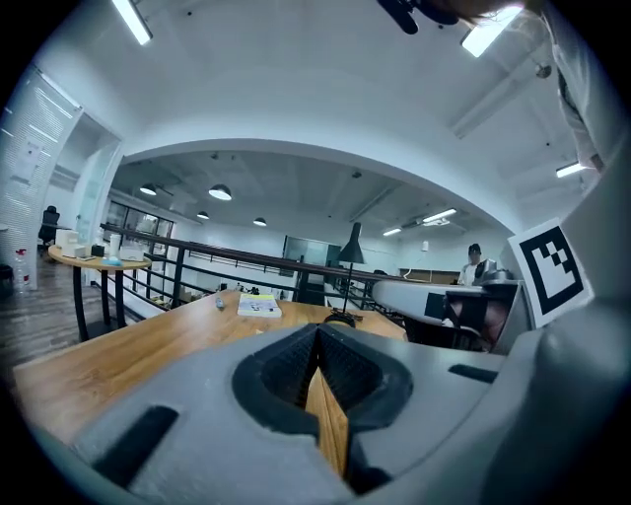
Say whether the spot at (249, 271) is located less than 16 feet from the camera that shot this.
no
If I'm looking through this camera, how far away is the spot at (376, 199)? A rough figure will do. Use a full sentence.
Along the camera's viewing axis, the spot at (376, 199) is 15 feet out.
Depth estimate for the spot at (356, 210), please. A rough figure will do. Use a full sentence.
The camera is separated from the spot at (356, 210) by 19 feet.
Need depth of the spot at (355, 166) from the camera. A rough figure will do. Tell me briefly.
The spot at (355, 166) sits 5 feet from the camera.
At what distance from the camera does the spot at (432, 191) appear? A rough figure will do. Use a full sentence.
From the lens, the spot at (432, 191) is about 5 feet away.
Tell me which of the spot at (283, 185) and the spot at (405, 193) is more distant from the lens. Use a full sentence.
Of the spot at (283, 185) and the spot at (405, 193), the one sitting further away is the spot at (283, 185).
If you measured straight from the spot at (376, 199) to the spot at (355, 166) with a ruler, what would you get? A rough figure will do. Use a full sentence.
As the crow flies, the spot at (376, 199) to the spot at (355, 166) is 12 feet.
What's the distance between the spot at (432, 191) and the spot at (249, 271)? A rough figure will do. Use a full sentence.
The spot at (432, 191) and the spot at (249, 271) sit about 23 feet from each other.
